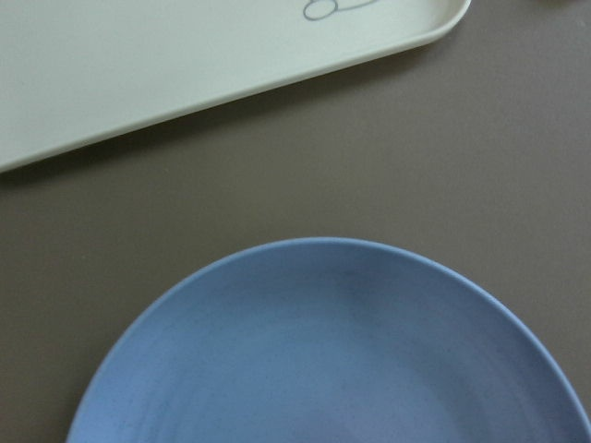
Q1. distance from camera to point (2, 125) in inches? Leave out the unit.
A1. 9.5

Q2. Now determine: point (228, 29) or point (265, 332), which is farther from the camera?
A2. point (228, 29)

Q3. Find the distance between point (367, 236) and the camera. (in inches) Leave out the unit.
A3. 8.6

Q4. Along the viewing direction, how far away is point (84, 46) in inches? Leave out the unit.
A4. 9.7

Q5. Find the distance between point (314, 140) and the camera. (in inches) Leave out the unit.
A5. 9.0

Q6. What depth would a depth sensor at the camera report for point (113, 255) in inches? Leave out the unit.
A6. 8.9

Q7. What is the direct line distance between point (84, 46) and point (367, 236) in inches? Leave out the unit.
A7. 7.7

